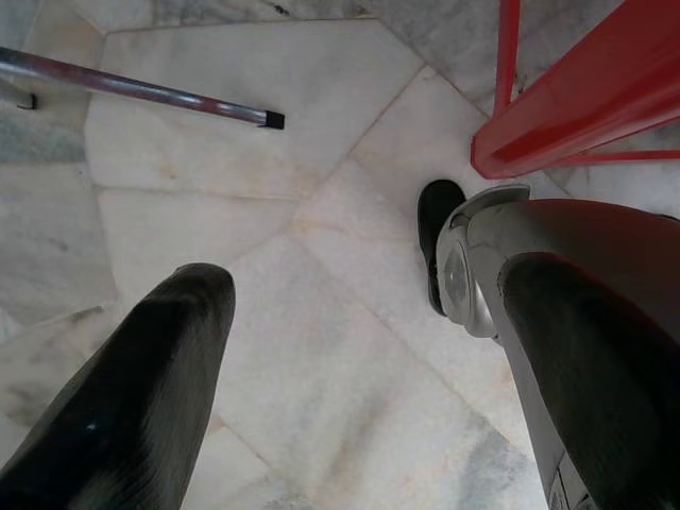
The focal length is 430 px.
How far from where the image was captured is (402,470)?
2.203ft

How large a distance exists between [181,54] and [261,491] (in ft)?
2.244

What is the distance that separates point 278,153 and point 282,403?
0.381 meters

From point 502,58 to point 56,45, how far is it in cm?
63.6

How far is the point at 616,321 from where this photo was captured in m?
0.068

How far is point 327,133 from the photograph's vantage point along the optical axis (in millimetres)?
618

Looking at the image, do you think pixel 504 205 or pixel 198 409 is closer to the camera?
pixel 198 409

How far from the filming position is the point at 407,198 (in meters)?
0.619

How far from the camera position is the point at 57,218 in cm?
67.0

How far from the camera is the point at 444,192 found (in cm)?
60.0

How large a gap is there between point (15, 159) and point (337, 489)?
2.354 feet

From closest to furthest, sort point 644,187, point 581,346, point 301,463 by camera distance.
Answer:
point 581,346 → point 644,187 → point 301,463

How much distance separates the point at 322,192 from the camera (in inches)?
24.82

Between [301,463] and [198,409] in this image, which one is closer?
[198,409]

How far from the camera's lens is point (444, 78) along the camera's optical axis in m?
0.590

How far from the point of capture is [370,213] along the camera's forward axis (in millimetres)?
627

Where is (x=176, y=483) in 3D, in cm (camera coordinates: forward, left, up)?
(7.1, 2.8, -3.8)

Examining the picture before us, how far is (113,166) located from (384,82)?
0.418 meters

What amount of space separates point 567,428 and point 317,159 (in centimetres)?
57.6

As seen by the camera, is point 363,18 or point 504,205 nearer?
point 504,205

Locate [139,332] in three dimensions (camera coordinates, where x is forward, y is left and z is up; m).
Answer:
(0.066, 0.032, -0.012)

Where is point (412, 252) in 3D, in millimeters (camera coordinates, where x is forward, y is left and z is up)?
(628, -98, 5)

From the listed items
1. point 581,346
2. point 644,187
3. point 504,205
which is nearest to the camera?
point 581,346
